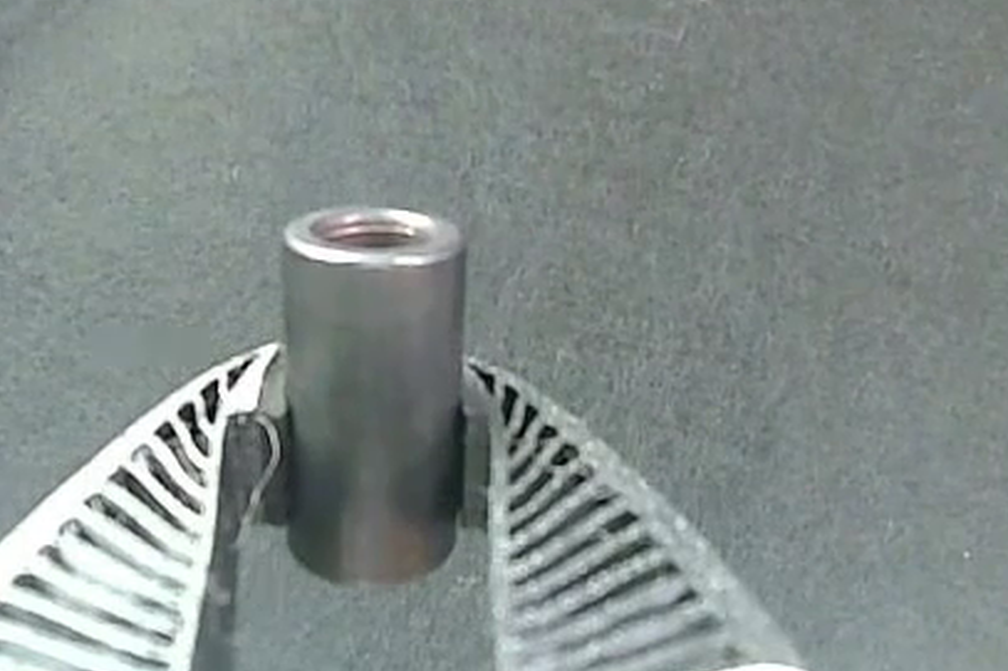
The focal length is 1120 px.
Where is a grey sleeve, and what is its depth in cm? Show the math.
Position in the image: (372, 385)
Edges: (360, 581), (381, 208)
Span in the image = sqrt((381 - 360)^2 + (581 - 208)^2) = 374 px
True span: about 4.1 cm
Depth = focal length * true span / span in the image = 1120 * 4.1 / 374 = 12.3 cm
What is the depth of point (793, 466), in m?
0.230
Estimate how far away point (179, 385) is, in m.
0.244
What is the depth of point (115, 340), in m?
0.252
